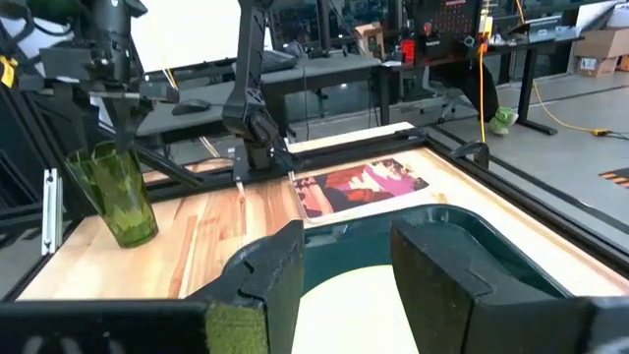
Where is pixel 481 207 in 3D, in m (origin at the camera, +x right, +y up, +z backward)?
(0.249, -0.046, -0.493)

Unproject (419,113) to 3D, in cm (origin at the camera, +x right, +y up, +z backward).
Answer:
(103.2, 67.6, -333.3)

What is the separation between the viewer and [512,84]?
12.103 feet

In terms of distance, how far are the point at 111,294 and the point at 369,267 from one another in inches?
13.26

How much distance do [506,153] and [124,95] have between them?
2581 mm

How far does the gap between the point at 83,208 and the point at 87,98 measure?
272 mm

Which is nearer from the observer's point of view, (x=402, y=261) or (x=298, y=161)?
(x=402, y=261)

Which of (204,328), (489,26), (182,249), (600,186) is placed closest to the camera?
(204,328)

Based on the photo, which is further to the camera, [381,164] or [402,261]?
[381,164]

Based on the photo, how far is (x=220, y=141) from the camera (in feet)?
3.086

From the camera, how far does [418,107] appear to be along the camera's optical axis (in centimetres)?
349.8

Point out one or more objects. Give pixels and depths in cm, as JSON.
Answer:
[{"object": "green cup", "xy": [121, 197], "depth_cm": 47.3}]

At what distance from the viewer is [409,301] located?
0.088m

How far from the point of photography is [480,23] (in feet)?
7.079

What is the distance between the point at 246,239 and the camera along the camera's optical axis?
1.601 ft

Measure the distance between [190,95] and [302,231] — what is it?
1211 millimetres

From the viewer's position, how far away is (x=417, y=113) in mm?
3309

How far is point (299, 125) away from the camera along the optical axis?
3.254m
